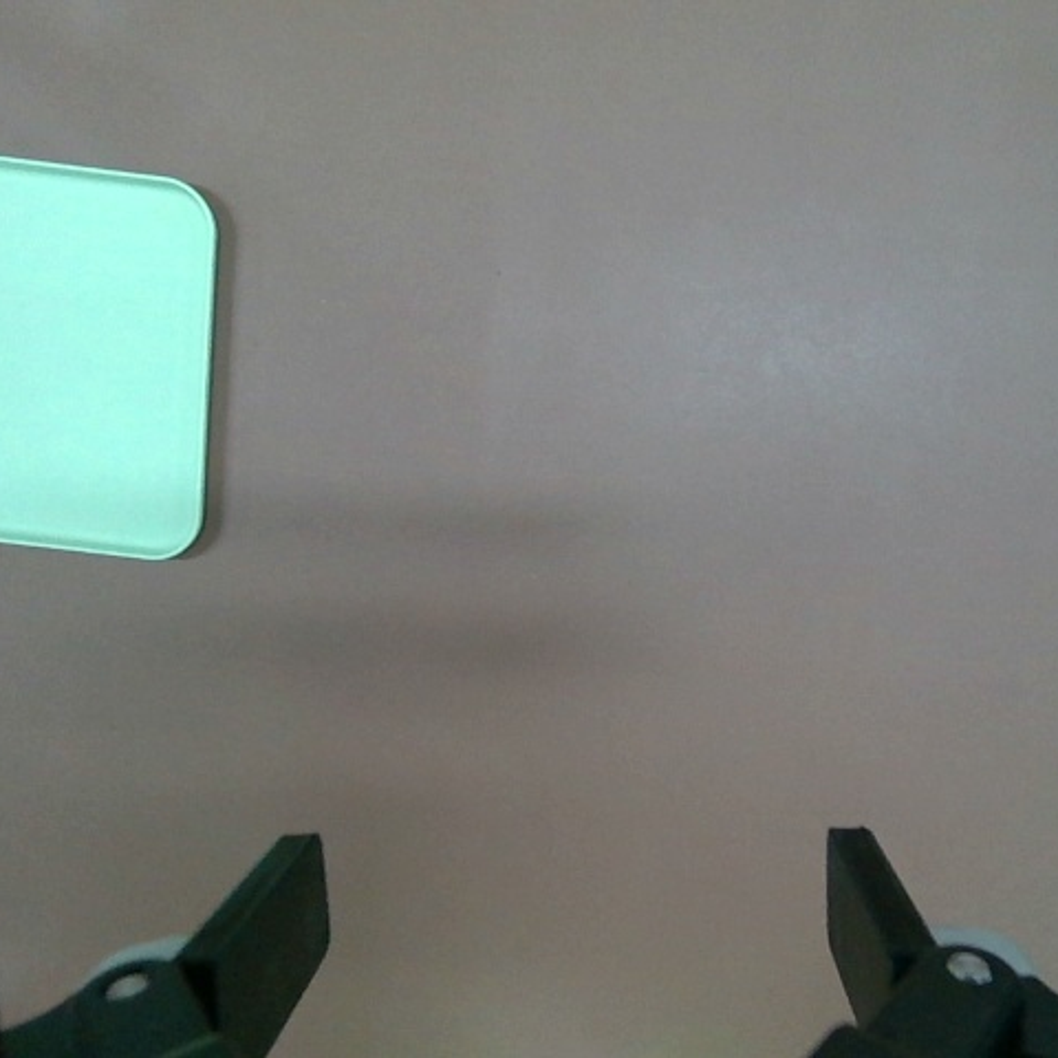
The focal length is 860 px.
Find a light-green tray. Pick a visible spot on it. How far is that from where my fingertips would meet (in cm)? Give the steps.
Where the fingertips would meet: pixel (577, 843), depth ~ 16.4 cm
Light-green tray: pixel (67, 274), depth ~ 59.1 cm
Ahead = object depth - fingertip depth = 59.1 - 16.4 = 42.7 cm
Right of the fingertips ~ -38.5 cm
Down from the fingertips ~ -24.0 cm
Total distance = sqrt(ahead**2 + right**2 + down**2) = sqrt(42.7**2 + (-38.5)**2 + (-24.0)**2) = 62.3 cm
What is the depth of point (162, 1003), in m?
0.10
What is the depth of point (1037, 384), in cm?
60.4
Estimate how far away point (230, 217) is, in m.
0.59
